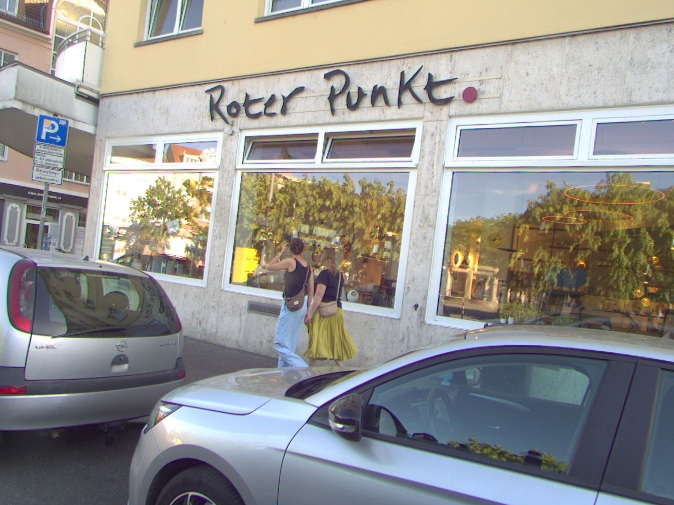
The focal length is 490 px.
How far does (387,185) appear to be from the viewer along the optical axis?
12924 millimetres

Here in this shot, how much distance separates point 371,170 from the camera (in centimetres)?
705

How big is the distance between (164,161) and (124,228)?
222 centimetres

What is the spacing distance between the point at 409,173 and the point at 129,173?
590 cm

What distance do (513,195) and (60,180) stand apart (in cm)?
900

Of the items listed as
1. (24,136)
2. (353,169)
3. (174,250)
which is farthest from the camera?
(24,136)

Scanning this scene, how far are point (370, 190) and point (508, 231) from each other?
3.40 meters

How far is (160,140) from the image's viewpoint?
9.44 meters

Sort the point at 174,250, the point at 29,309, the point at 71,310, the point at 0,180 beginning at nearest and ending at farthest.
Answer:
the point at 29,309, the point at 71,310, the point at 174,250, the point at 0,180

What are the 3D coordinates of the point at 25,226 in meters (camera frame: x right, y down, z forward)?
(-15.48, -1.23, 24.73)

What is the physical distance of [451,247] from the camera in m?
6.54

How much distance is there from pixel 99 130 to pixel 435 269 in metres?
7.79

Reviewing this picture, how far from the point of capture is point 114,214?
410 inches

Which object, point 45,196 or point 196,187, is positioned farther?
point 45,196

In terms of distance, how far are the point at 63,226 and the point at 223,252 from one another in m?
21.2

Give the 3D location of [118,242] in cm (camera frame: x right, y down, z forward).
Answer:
(-448, -19, 1015)

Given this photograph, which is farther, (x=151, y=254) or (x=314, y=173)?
(x=151, y=254)

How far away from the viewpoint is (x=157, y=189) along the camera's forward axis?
11.4 meters

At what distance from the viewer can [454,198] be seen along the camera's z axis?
6.75m

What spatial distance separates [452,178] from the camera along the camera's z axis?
21.0 ft

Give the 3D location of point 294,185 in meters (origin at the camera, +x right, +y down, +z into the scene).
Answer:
(-1.31, -2.00, 15.50)

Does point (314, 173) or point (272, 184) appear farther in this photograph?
point (272, 184)

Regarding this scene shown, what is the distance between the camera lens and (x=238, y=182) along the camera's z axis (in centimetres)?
832
